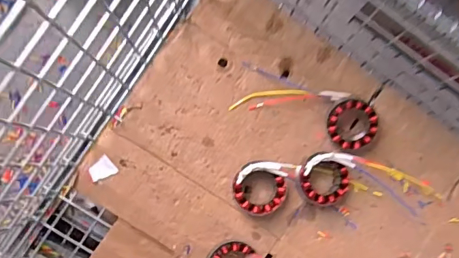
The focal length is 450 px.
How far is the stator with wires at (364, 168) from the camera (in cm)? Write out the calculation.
Edge pixels: (302, 190), (431, 188)
Real size: about 21.7 cm
Size in the image = sqrt((431 - 302)^2 + (190 - 188)^2) = 129 px
Distance = focal length * real size / size in the image = 450 * 21.7 / 129 = 75.7 cm
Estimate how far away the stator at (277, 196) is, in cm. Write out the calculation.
Edge pixels: (233, 178), (295, 178)
Real size: about 10.0 cm
Size in the image = 295 - 233 = 62 px
Distance = focal length * real size / size in the image = 450 * 10.0 / 62 = 72.6 cm
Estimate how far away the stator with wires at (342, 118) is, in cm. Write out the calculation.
Edge pixels: (230, 105), (377, 134)
Real size: about 24.6 cm
Size in the image = sqrt((377 - 230)^2 + (134 - 105)^2) = 150 px
Distance = focal length * real size / size in the image = 450 * 24.6 / 150 = 73.8 cm
